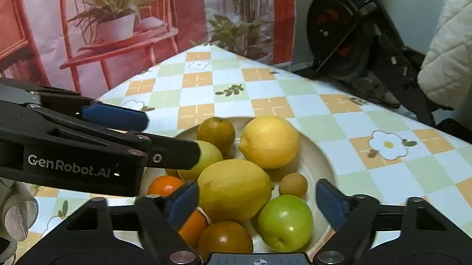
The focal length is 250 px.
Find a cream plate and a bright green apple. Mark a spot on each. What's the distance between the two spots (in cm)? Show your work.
Cream plate: at (320, 159), depth ≈ 25.8 cm
Bright green apple: at (285, 223), depth ≈ 18.1 cm
Difference across the image ≈ 5.9 cm
Depth difference = 25.8 - 18.1 = 7.7 cm
Distance = sqrt(difference across the image^2 + depth difference^2) = sqrt(5.9^2 + 7.7^2) = 9.7 cm
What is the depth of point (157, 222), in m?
0.07
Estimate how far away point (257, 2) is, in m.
0.92
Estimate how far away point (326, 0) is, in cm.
110.5
